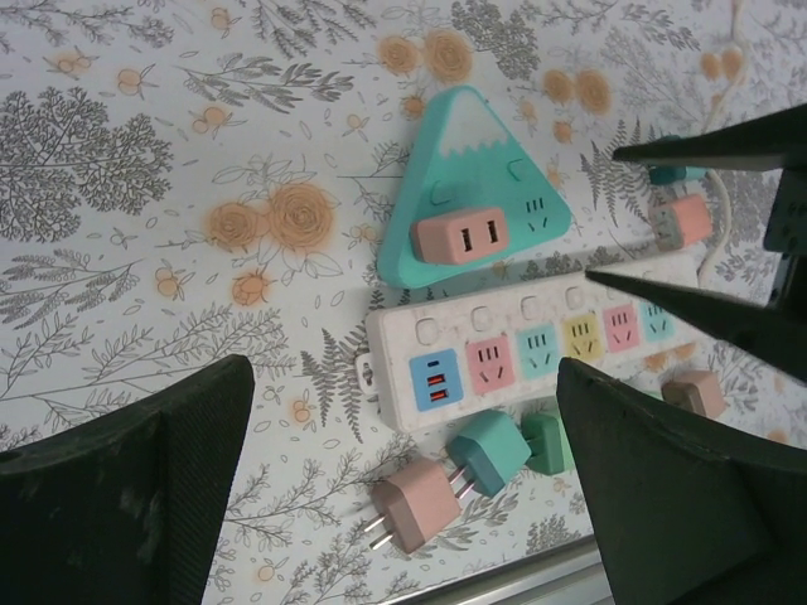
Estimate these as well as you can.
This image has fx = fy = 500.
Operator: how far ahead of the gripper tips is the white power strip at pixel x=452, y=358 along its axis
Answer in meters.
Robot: 0.097 meters along the approach axis.
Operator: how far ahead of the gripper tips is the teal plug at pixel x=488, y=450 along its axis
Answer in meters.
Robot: 0.057 meters along the approach axis.
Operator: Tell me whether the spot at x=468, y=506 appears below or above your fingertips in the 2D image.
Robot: In the 2D image, the spot at x=468, y=506 is below the fingertips.
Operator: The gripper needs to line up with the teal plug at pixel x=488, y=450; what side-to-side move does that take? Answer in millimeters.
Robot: About 58 millimeters to the right.
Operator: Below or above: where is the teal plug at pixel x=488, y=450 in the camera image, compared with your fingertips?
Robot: In the camera image, the teal plug at pixel x=488, y=450 is below the fingertips.
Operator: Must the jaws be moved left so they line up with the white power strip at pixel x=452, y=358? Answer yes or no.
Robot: No
